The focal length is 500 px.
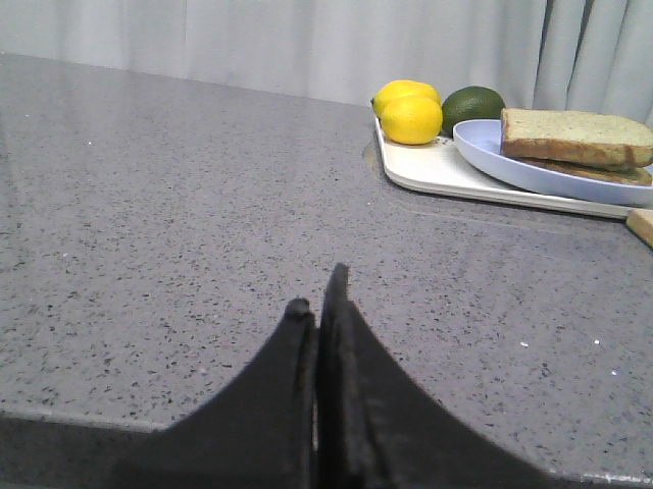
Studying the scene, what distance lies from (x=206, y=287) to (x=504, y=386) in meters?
0.157

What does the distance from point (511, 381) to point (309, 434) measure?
0.186 metres

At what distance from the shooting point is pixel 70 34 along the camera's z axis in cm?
73.1

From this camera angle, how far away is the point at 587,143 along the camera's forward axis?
468 millimetres

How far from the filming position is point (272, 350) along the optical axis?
93mm

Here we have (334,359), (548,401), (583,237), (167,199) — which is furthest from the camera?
(583,237)

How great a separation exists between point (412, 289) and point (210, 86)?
0.558 metres

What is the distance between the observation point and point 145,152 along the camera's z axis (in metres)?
0.450

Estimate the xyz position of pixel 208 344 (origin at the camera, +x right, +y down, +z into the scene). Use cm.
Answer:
(-5.4, 5.6, 23.0)

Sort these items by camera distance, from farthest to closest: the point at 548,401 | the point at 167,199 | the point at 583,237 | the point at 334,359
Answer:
the point at 583,237, the point at 167,199, the point at 548,401, the point at 334,359

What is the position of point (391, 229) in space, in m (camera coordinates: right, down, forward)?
(0.047, 0.006, 0.371)

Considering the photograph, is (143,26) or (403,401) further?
(143,26)

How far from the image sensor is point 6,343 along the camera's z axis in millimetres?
214

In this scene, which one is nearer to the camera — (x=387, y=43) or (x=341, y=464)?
(x=341, y=464)

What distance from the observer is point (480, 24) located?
0.725 m

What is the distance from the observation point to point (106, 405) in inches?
7.55

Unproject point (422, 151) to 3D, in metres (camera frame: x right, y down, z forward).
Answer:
(0.110, -0.081, 0.575)

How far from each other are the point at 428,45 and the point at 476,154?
12.32 inches

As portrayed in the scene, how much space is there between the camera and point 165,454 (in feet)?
0.192

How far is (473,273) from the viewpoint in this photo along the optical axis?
0.327 m

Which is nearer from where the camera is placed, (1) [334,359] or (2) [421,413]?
(2) [421,413]

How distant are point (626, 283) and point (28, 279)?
36.7cm

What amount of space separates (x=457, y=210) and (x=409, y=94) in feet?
0.762
